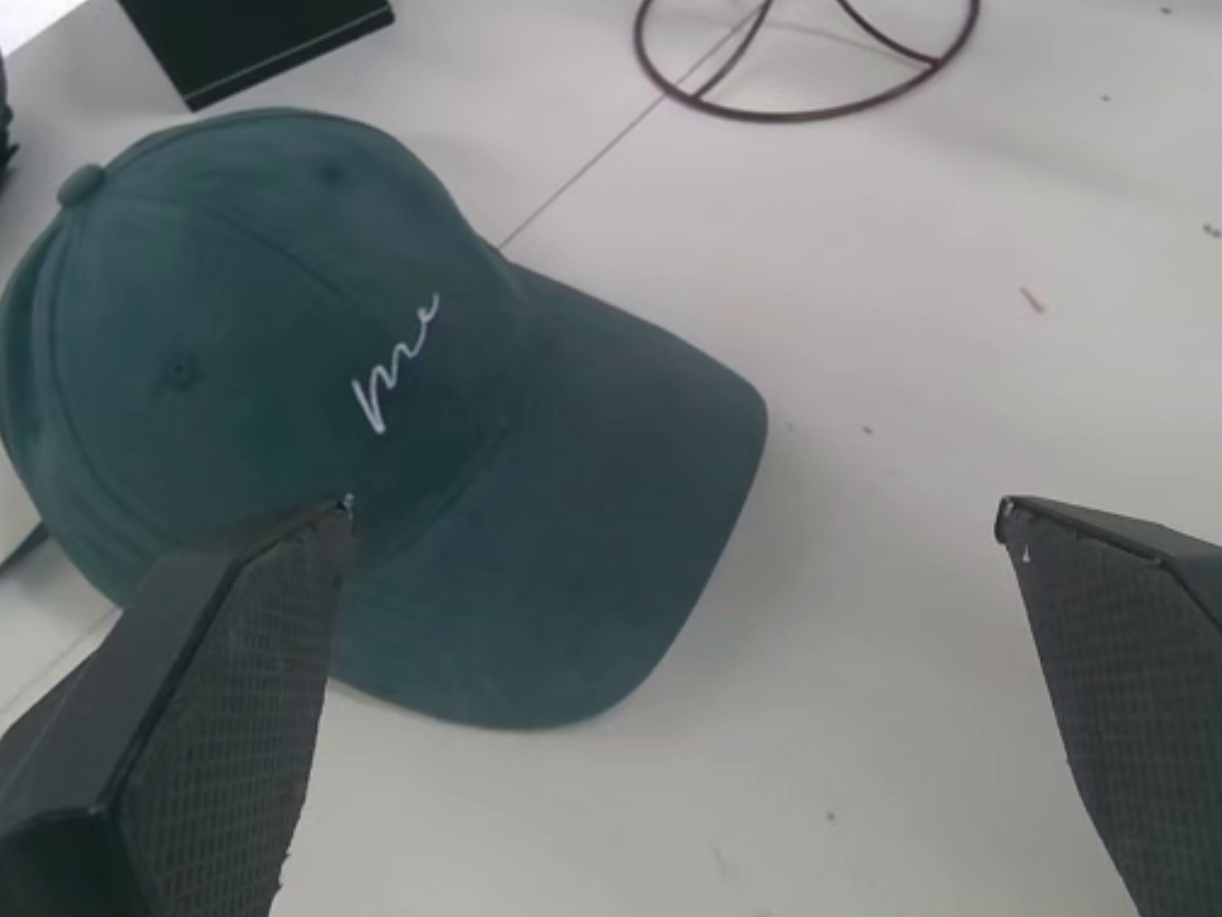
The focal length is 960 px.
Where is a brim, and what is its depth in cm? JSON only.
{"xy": [551, 588], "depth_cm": 26.5}
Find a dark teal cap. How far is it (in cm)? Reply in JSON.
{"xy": [260, 321], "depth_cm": 23.7}
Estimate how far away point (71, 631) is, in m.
0.317
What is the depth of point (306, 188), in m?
0.254
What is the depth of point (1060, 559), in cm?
9.2
